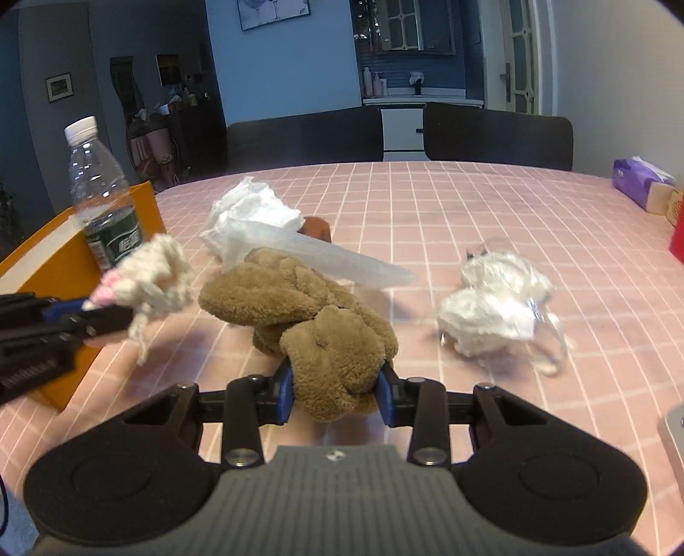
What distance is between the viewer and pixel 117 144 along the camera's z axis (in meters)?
2.041

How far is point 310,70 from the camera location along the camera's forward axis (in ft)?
5.146

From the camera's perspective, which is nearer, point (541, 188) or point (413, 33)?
point (541, 188)

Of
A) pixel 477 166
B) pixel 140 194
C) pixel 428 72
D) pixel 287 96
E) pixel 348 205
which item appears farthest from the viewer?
pixel 428 72

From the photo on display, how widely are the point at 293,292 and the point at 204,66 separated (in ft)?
14.206

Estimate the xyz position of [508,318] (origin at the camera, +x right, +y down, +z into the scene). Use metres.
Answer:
(0.107, 0.019, 0.183)

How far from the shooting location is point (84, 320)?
132 millimetres

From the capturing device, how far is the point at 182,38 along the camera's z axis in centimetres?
247.0

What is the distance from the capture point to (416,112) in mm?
1704

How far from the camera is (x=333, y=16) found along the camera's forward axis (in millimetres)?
1339

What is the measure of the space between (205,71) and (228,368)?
13.971ft

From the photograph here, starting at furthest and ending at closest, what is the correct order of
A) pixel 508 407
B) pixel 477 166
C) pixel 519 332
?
pixel 477 166 > pixel 519 332 > pixel 508 407

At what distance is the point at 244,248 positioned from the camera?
270 mm

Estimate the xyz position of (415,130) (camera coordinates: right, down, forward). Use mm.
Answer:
(468, -976, 1775)

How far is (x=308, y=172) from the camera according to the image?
25.81 inches

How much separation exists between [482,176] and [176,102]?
120.56 inches

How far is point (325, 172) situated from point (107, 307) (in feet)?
1.809

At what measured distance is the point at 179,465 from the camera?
0.047 metres

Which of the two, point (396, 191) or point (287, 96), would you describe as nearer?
point (396, 191)

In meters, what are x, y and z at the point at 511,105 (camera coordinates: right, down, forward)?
(1.002, -1.064, 1.450)

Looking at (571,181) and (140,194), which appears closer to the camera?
(140,194)

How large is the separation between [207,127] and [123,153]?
102.0 centimetres

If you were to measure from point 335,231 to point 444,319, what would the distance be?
9.10 inches
